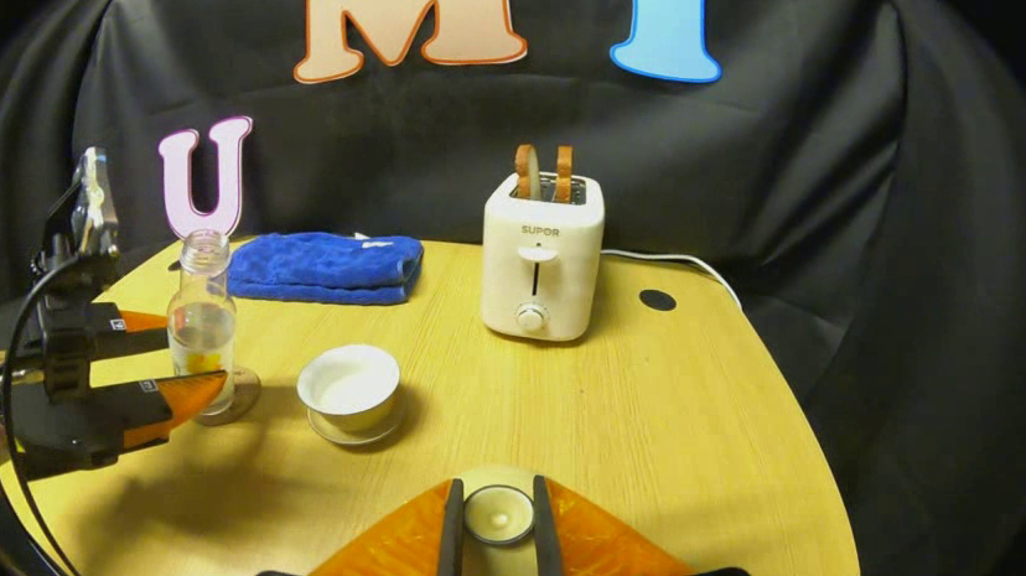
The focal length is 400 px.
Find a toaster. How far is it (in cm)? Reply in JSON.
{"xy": [542, 233], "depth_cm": 36.8}
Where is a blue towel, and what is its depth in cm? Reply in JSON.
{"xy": [310, 266], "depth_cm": 54.6}
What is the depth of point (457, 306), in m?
0.52
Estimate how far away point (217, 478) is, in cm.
25.0
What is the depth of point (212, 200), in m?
0.62
